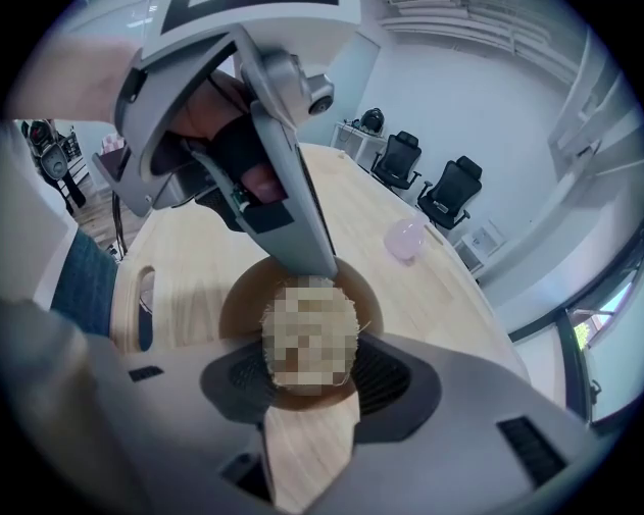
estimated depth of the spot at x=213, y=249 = 8 in
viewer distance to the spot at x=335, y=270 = 4 in
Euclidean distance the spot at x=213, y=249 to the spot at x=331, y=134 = 123 in
